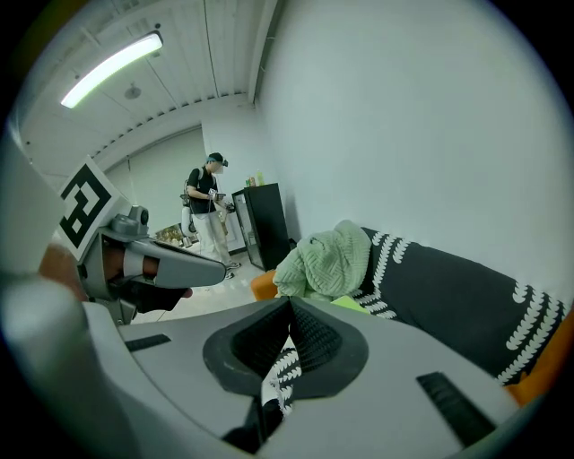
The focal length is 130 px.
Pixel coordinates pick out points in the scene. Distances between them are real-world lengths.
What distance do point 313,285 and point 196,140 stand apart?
10.591 feet

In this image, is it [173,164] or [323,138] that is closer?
[323,138]

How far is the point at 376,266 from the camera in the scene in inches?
22.10

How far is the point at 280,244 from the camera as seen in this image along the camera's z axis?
173.1 centimetres

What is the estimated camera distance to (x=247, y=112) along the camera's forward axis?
203.9 centimetres

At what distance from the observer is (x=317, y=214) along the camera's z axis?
1.253 meters

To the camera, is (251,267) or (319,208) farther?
(251,267)

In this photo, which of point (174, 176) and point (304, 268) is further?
point (174, 176)

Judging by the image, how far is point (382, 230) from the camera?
583mm

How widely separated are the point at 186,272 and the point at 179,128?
3.494m

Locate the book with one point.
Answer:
(349, 305)

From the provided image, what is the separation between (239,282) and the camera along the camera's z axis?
163.5 cm

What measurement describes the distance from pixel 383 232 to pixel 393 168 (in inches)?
11.71

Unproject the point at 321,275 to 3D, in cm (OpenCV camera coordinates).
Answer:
(14.1, 19.4, 54.9)

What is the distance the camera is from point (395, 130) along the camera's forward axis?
0.369m

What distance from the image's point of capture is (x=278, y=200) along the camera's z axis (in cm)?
159.9

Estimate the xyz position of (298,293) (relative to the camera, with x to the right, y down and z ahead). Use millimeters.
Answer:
(46, 290, 582)

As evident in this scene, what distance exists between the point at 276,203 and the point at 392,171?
1.279 metres
